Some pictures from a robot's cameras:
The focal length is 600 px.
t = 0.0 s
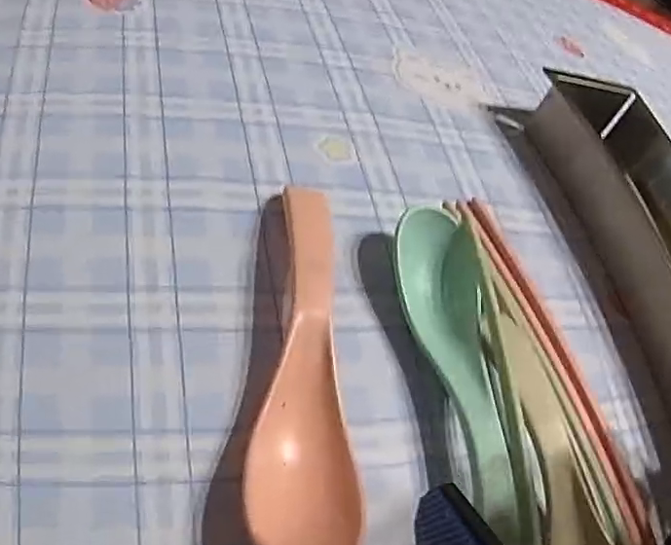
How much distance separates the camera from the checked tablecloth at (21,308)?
17.5 cm from the camera.
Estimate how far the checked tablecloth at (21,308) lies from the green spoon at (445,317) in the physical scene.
Roughly 15.4 cm.
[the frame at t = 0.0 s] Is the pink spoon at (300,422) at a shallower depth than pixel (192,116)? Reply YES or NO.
YES
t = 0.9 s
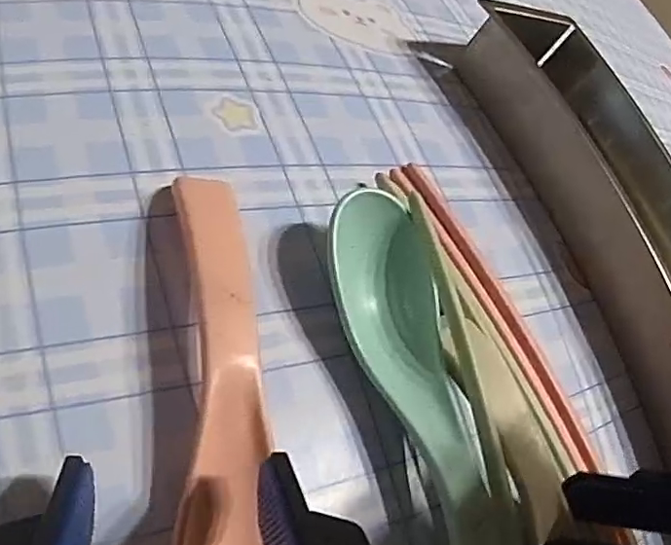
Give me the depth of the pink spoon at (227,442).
I'd say 13.0 cm.
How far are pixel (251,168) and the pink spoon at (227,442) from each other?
Just about 9.5 cm.
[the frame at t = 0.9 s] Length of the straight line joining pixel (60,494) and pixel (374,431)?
That's roughly 9.7 cm.
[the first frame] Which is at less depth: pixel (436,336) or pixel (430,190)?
Pixel (436,336) is closest.
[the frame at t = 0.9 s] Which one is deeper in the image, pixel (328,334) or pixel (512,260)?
Pixel (512,260) sits farther back.
